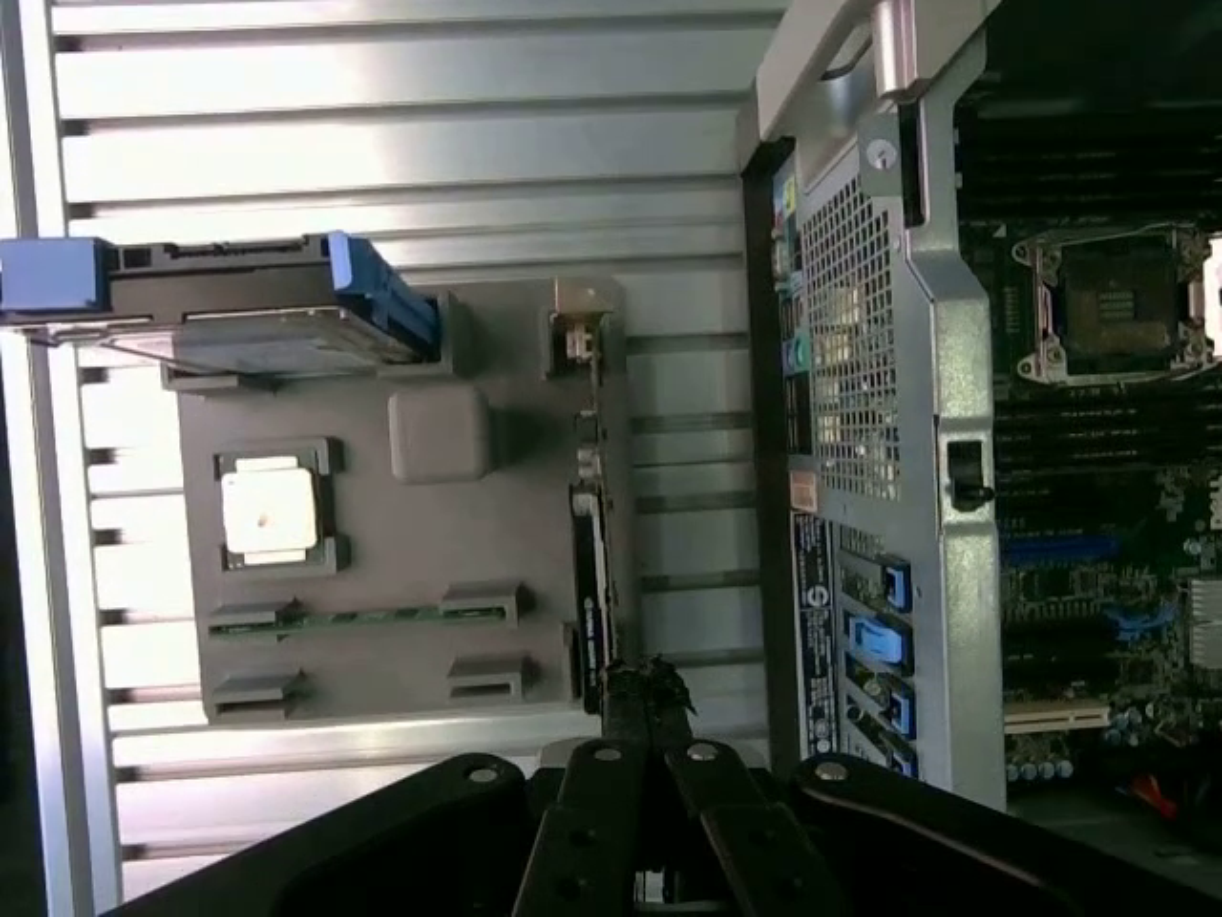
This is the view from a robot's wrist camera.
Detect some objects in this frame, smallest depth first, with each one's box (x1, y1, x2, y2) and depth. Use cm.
- silver computer case: [739, 0, 1004, 806]; 23.5 cm
- black motherboard: [960, 224, 1222, 793]; 36.2 cm

